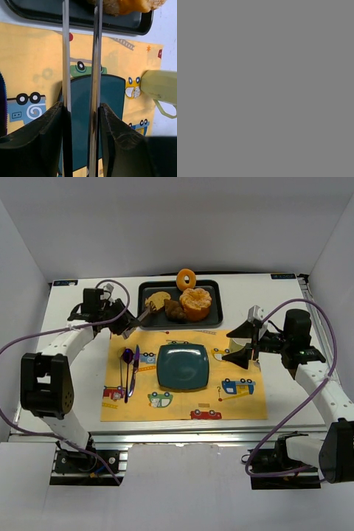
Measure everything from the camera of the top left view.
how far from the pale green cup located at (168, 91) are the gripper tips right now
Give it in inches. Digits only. 13.5
